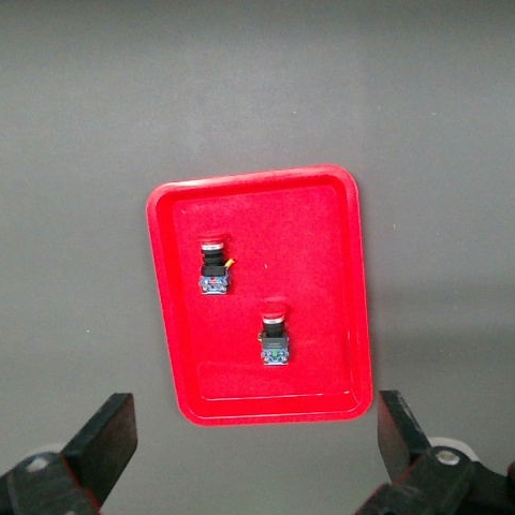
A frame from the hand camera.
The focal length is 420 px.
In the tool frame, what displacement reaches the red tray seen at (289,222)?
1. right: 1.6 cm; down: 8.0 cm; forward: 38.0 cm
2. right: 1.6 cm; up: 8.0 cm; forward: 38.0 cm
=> 2
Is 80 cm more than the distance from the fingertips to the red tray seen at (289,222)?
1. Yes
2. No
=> 1
